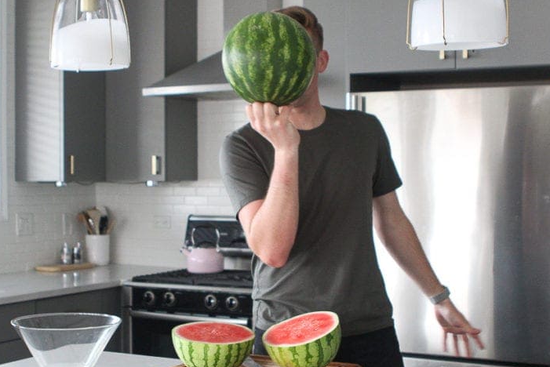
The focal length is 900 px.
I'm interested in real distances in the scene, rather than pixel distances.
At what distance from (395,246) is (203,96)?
99.9 inches

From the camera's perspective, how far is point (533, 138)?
139 inches

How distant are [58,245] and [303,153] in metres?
3.15

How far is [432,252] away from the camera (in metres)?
3.69

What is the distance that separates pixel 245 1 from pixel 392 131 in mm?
1363

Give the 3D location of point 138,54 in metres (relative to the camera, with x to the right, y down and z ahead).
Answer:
(-0.73, -0.69, 4.82)

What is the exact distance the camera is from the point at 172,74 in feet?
15.5

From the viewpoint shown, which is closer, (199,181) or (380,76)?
(380,76)

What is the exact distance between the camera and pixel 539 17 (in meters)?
3.63

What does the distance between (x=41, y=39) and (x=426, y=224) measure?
7.48 ft

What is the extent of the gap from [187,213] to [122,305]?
0.75m

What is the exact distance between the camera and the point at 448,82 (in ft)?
14.0

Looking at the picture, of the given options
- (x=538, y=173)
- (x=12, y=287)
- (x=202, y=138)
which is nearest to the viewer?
(x=538, y=173)

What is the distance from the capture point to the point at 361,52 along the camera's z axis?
3.97 m

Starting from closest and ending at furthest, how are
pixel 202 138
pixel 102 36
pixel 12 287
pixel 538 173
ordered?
pixel 102 36 < pixel 538 173 < pixel 12 287 < pixel 202 138

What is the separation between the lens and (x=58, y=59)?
2.36 meters

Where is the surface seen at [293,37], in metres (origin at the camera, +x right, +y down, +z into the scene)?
(0.04, -0.28, 1.71)

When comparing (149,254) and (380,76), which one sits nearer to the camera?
(380,76)

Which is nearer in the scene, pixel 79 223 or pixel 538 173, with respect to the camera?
pixel 538 173

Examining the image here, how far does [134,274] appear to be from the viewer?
15.4ft

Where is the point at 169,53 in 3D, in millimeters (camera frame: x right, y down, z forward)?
(-561, -692, 4776)

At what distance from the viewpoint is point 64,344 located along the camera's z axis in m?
1.96

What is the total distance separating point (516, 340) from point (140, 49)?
97.8 inches
